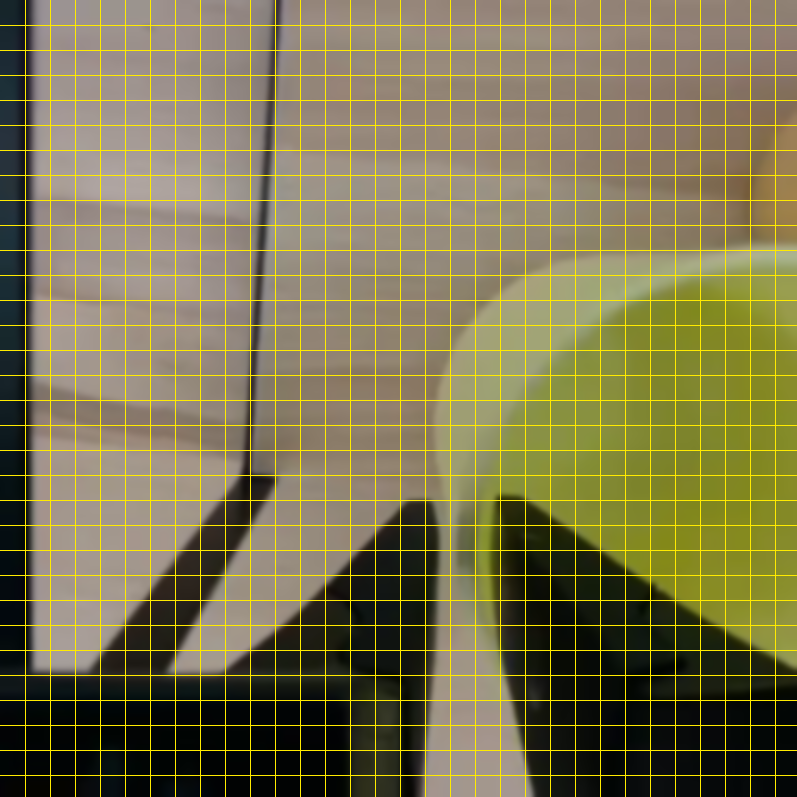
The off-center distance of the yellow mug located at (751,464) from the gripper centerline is 3 inches to the right.
